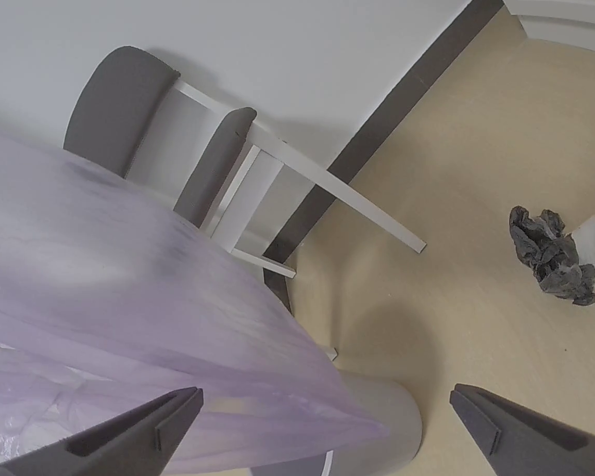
Input: How far does the camera sit from the spot at pixel <346, 366> (centimetres)? Round it.
Output: 58 centimeters
Input: What's nearer the camera in this picture, the spot at pixel <304, 70> or the spot at pixel <554, 159>?
Output: the spot at pixel <554, 159>
Input: The spot at pixel <178, 165> from the spot at pixel <143, 73>, distance (centimetres)? Round it.
Output: 28 centimeters
